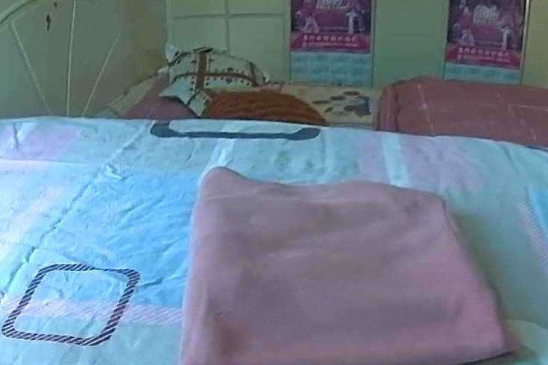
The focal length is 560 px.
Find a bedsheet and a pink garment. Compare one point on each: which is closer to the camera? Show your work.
Bedsheet: at (10, 273), depth ≈ 49.8 cm
Pink garment: at (317, 283), depth ≈ 43.9 cm
Comparison: 43.9 < 49.8
Closer to the camera: pink garment
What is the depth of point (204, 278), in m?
0.43
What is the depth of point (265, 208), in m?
0.53
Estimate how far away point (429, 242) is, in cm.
49.7
